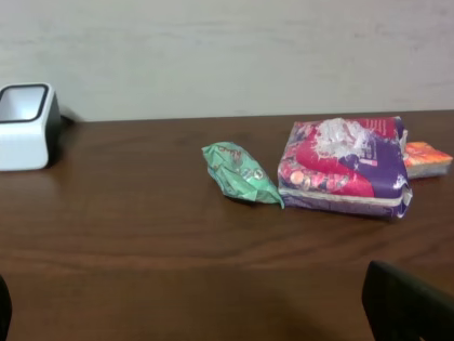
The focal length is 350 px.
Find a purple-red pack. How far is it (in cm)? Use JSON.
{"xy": [341, 169], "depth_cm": 35.7}
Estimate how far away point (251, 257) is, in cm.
32.8
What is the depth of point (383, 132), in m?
0.386
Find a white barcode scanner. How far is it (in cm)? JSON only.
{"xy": [22, 125], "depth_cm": 45.4}
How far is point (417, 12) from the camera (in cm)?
52.6
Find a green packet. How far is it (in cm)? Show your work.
Pixel: (238, 173)
Edge pixels: (222, 192), (259, 166)
Apparent span = √((259 - 222)² + (192 - 166)²) = 45 px
Actual span ≈ 5.1 cm
Depth = focal length × actual span / apparent span = 350 × 5.1 / 45 = 39.7 cm
